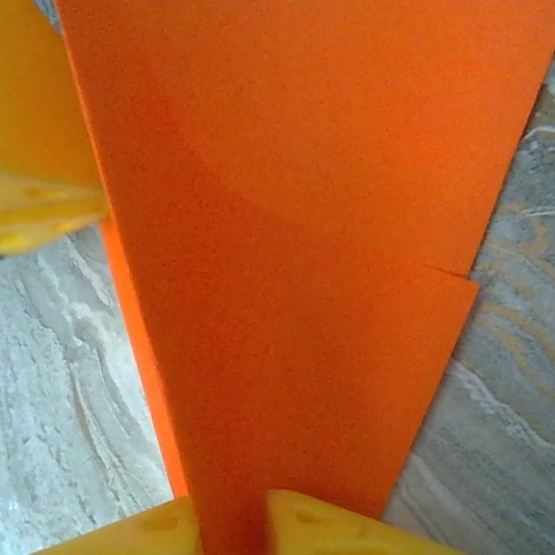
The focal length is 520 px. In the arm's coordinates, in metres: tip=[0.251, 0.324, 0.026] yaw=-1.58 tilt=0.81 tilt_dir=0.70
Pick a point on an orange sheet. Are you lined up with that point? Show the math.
Orange sheet: at (294, 163)
Spot straight below the gripper: (238, 518)
Error right in the picture ≈ 0.014 m
Error up in the picture ≈ 0.062 m
Picture right, in the arm's axes = (cos(yaw), sin(yaw)) = (cos(-1.58), sin(-1.58)) = (-0.009, -1.000)
Picture up, in the arm's axes = (-sin(yaw), cos(yaw)) = (1.000, -0.009)
Move = error right * picture right + error up * picture up = 0.014 * (-0.009, -1.000) + 0.062 * (1.000, -0.009) = (0.062, -0.015) m
Goal = tip + move = (0.251, 0.324) + (0.062, -0.015) = (0.313, 0.309) m
Distance to move = sqrt(0.062^2 + (-0.015)^2) = 0.064 m
Lined up (within 0.02 m)? 0.064 >= 0.02, so no
